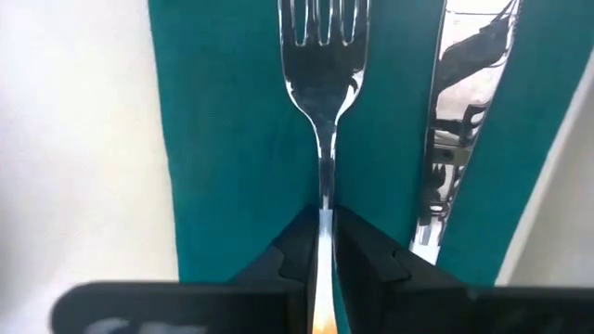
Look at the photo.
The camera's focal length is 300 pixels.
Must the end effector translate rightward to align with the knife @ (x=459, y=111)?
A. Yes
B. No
A
